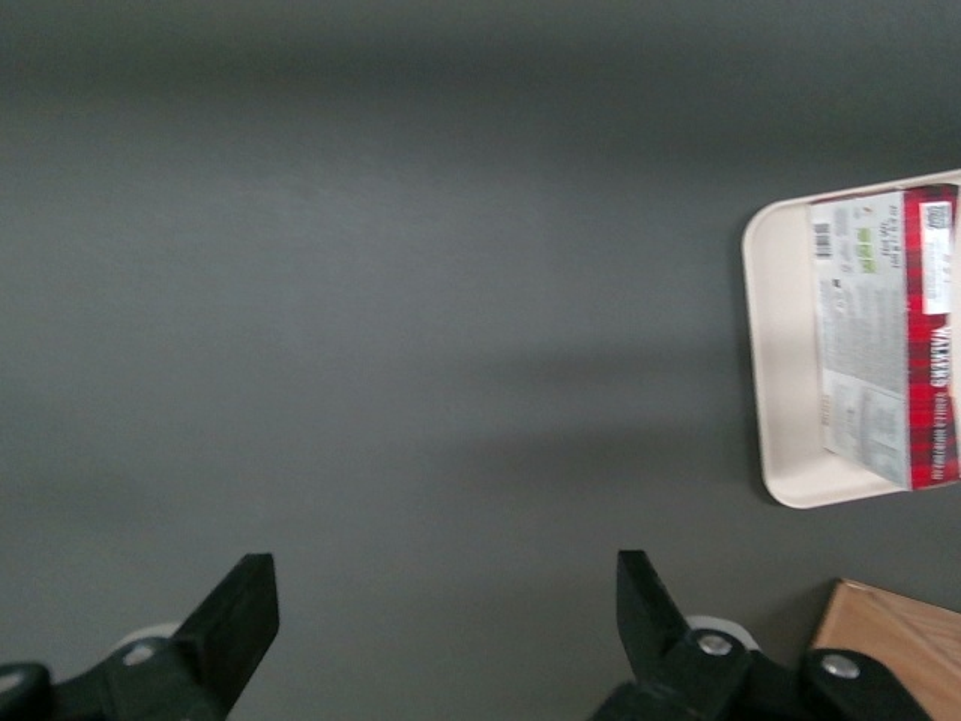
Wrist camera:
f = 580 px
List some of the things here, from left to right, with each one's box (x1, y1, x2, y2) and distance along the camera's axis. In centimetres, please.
- white plastic tray: [742, 170, 961, 508], 51.6 cm
- red and white box: [809, 183, 959, 490], 40.9 cm
- brown wooden block: [812, 580, 961, 721], 44.5 cm

